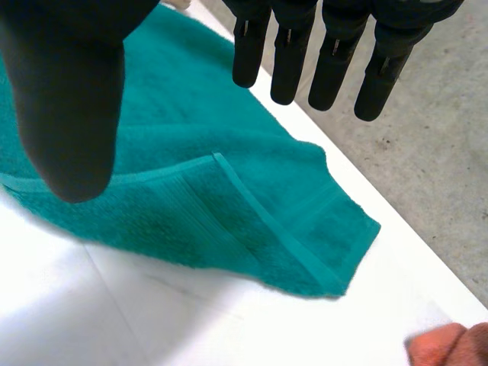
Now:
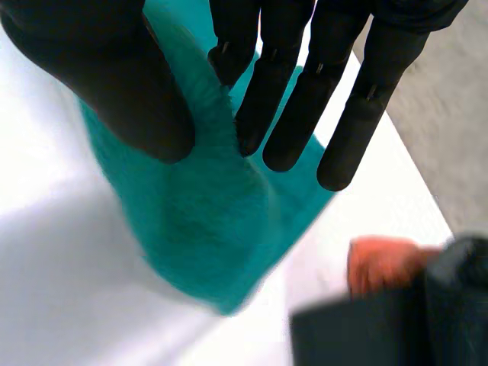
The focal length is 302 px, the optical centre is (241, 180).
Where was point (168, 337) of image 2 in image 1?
out of view
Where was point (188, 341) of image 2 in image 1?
out of view
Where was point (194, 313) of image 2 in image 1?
out of view
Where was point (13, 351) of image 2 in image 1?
out of view
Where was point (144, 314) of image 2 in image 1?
out of view
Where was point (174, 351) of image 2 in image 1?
out of view
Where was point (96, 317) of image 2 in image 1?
out of view
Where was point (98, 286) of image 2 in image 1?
out of view
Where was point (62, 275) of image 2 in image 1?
out of view
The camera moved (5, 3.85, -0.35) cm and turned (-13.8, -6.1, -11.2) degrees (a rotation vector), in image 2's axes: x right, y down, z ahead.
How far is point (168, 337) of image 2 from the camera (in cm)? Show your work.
Match in image 1: out of view, so can't triangulate
Estimated depth: about 25.8 cm
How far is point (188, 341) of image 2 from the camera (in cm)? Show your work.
Match in image 1: out of view, so can't triangulate
Estimated depth: about 26.5 cm
